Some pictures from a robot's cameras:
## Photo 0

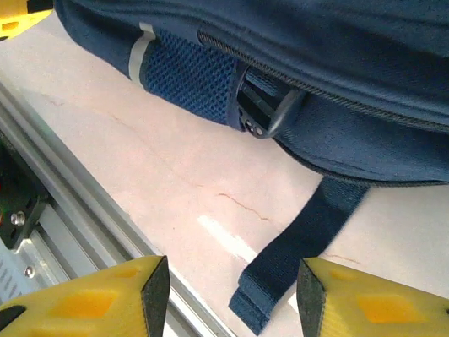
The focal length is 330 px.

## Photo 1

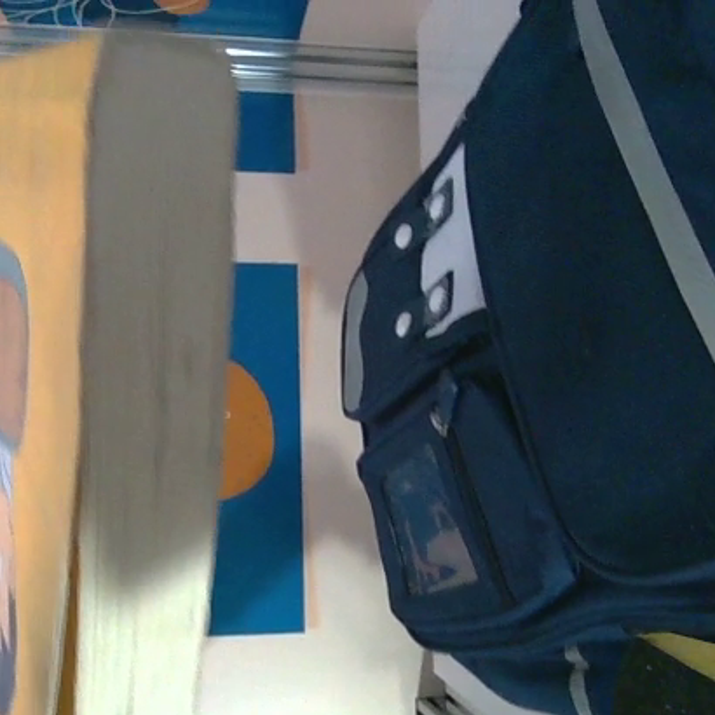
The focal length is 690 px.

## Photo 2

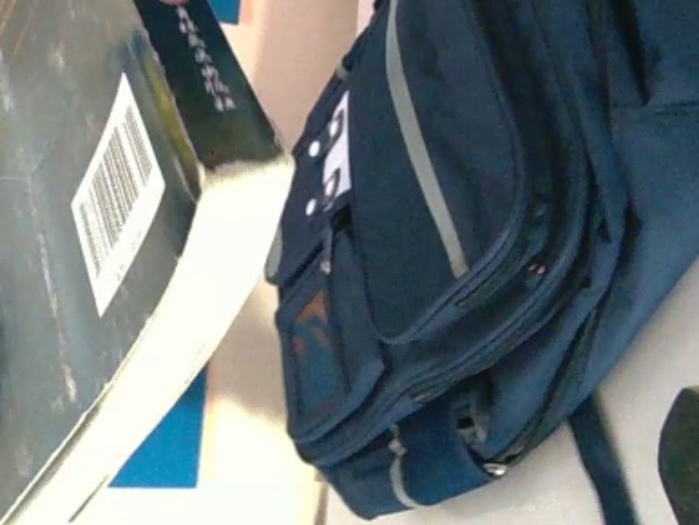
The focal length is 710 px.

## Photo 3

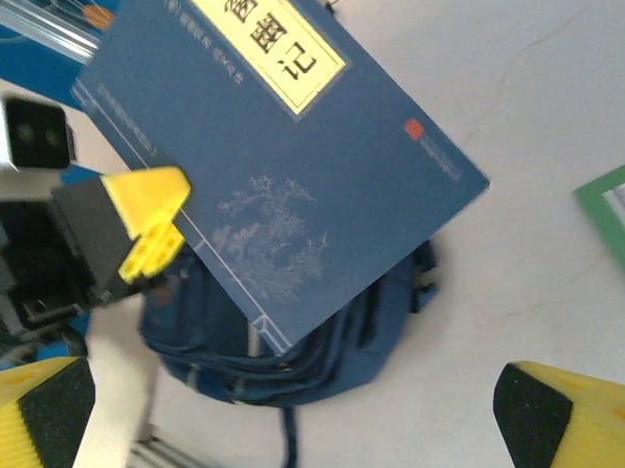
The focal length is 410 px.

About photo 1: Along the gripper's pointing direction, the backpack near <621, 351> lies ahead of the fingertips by 162 mm.
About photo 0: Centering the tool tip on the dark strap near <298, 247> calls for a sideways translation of 38 mm to the right.
